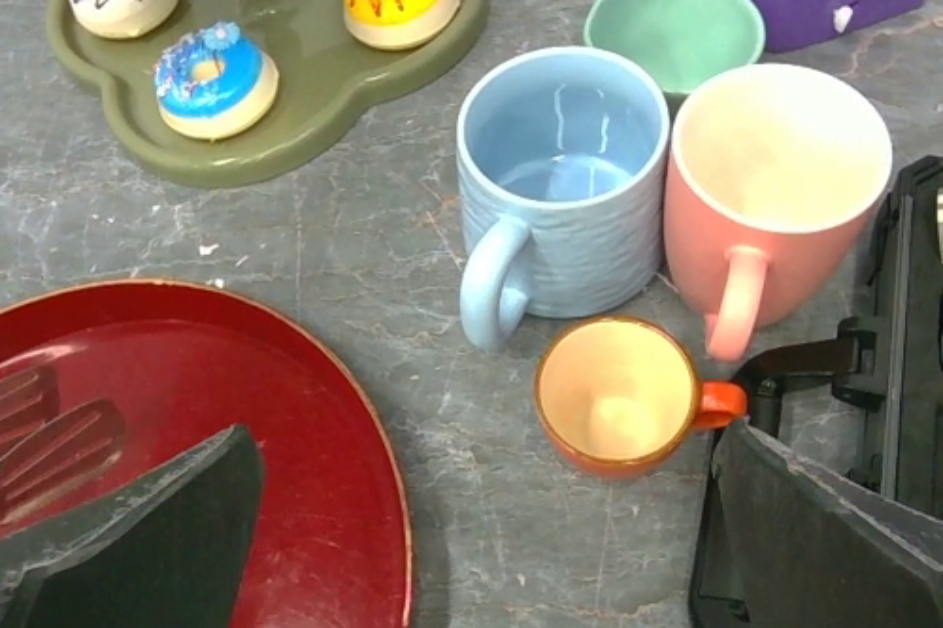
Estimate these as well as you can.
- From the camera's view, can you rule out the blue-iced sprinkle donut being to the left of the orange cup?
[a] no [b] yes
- [a]
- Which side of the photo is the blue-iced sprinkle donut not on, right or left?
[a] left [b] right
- [b]
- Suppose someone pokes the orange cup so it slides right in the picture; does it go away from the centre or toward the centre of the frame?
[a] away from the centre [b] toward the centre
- [a]
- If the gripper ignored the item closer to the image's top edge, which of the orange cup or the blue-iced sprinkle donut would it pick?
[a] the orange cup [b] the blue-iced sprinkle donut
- [a]
